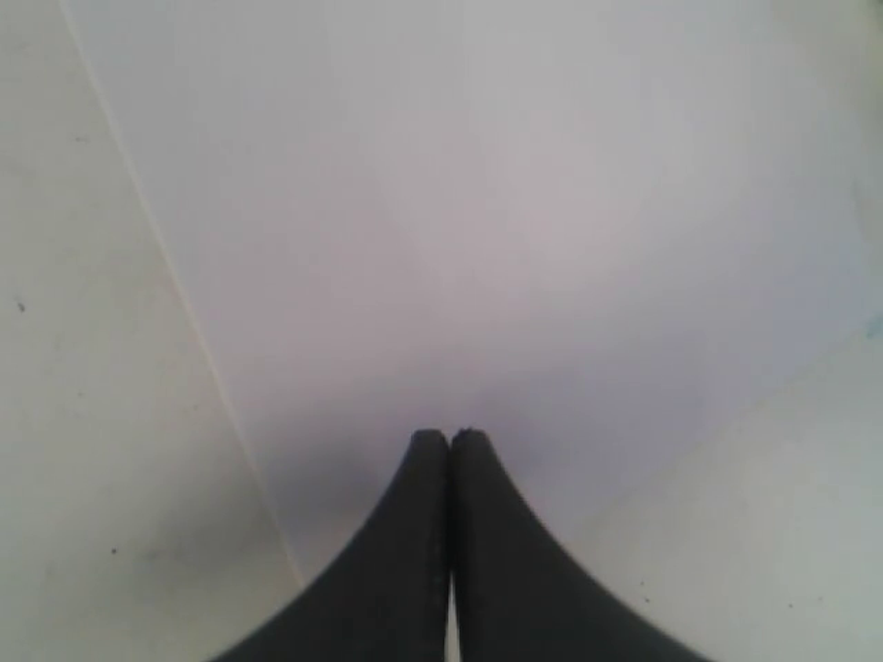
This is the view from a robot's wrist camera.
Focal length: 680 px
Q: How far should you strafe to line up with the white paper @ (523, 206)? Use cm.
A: The side-to-side move that centers the gripper on the white paper @ (523, 206) is 1.7 centimeters right.
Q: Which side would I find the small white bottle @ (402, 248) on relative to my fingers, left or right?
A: I can't spot any small white bottle.
